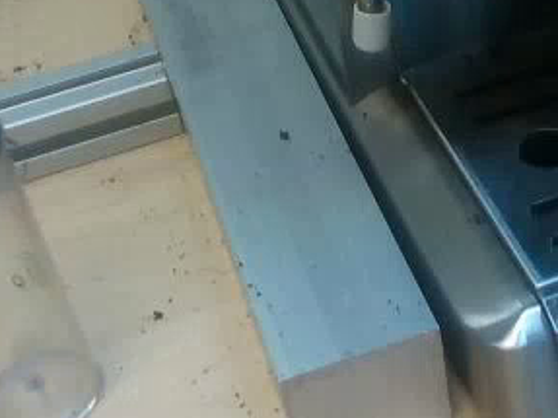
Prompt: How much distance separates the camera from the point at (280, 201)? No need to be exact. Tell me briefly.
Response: About 16 inches from the camera.

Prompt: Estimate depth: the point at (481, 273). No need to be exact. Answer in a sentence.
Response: The camera is 14 inches from the point at (481, 273).

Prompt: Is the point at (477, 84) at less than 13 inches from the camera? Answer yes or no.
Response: no

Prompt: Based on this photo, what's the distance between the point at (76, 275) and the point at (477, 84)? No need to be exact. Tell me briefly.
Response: Around 7 inches.

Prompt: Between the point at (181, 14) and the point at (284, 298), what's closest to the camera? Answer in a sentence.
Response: I'd say the point at (284, 298).

